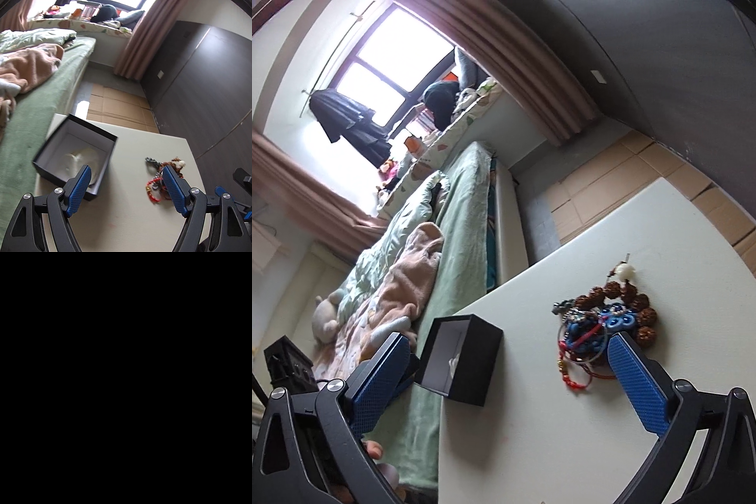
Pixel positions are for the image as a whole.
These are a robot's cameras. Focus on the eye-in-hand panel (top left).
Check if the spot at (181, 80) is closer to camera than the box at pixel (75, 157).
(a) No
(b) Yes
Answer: a
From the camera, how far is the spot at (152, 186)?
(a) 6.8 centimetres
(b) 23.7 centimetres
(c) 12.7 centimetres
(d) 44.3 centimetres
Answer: b
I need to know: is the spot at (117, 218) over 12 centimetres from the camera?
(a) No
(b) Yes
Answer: b
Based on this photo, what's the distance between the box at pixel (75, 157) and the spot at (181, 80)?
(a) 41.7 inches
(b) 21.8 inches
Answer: a
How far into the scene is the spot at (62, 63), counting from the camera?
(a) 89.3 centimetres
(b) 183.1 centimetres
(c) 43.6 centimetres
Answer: c
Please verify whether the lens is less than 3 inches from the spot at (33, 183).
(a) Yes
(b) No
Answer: b
